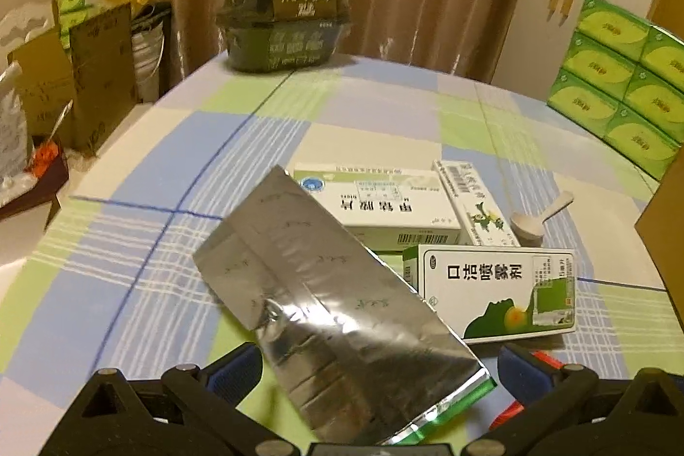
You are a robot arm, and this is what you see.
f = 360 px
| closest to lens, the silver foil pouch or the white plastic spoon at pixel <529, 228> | silver foil pouch |
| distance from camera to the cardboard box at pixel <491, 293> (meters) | 0.198 |
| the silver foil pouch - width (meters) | 0.075 |
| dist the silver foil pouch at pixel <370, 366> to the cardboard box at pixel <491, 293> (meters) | 0.086 |
